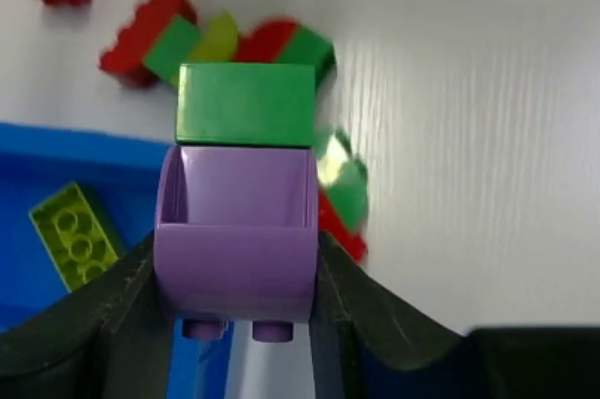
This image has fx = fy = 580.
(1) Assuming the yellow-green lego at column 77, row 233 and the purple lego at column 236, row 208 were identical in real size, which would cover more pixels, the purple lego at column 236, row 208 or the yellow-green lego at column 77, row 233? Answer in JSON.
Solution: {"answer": "the purple lego"}
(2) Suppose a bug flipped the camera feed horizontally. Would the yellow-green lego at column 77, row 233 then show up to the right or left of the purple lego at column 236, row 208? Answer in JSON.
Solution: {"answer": "right"}
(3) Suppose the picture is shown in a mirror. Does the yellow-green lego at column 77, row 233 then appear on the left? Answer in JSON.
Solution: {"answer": "no"}
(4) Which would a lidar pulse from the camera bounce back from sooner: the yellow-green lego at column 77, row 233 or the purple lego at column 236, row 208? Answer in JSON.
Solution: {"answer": "the purple lego"}
